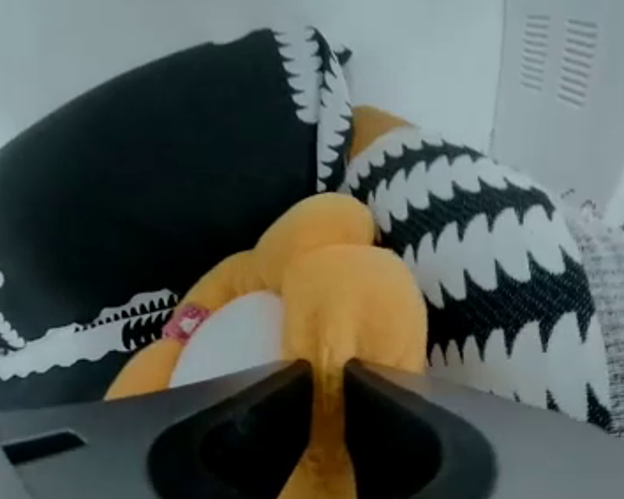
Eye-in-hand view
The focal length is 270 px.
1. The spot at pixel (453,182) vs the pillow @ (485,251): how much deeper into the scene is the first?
approximately 3.6 cm
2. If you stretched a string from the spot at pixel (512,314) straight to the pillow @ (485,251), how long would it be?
approximately 3.8 cm
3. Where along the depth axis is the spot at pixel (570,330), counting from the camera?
approximately 8.5 cm
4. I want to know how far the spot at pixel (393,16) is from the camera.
approximately 29.4 cm
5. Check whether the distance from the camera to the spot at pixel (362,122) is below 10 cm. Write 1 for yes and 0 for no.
0
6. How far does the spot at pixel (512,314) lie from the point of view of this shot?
approximately 11.0 cm
